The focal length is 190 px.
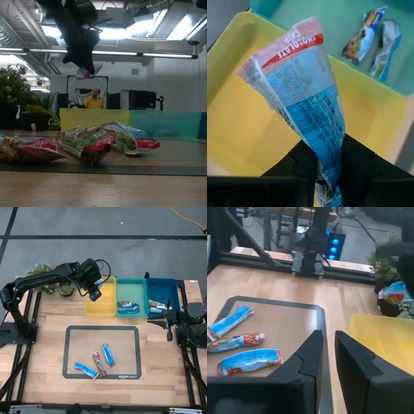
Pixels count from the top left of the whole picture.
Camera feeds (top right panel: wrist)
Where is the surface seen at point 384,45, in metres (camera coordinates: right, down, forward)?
(0.124, -0.097, 0.319)

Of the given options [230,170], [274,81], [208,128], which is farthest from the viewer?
[208,128]

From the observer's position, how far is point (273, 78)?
7.2 cm

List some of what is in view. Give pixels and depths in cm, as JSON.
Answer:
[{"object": "yellow tray", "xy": [224, 120], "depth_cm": 27.4}]

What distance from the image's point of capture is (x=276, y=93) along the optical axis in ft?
0.239

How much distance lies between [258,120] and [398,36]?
26.9cm

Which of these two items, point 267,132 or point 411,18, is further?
point 411,18

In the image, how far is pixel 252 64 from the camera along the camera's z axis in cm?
7.3

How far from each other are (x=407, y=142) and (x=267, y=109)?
23.1cm

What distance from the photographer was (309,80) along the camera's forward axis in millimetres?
75

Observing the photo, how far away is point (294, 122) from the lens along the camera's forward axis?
0.076 metres

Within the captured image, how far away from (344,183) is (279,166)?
0.034 m

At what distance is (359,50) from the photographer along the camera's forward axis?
0.311 metres

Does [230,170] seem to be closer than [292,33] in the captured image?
No

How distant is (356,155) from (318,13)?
31.6 cm

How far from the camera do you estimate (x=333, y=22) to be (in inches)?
13.13

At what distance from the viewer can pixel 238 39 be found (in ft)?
0.902

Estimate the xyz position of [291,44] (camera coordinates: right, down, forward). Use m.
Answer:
(-0.007, -0.023, 0.073)
